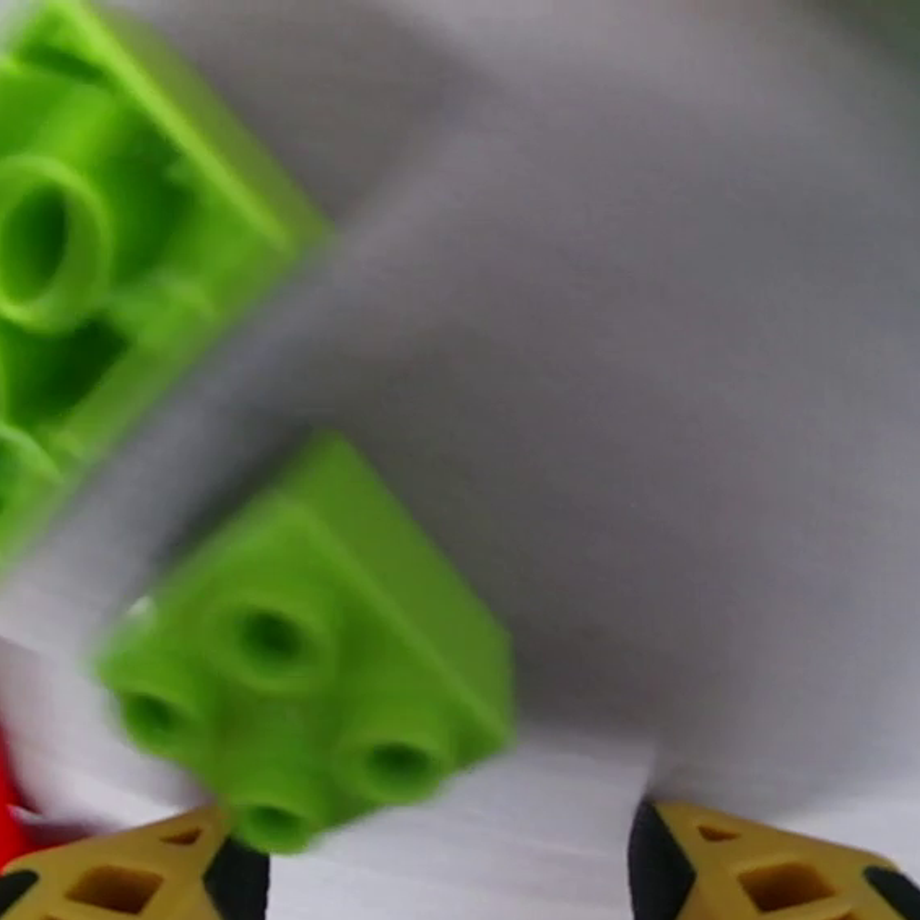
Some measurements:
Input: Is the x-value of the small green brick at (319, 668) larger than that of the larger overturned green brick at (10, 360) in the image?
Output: yes
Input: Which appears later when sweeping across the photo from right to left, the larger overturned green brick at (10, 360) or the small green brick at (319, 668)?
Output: the larger overturned green brick
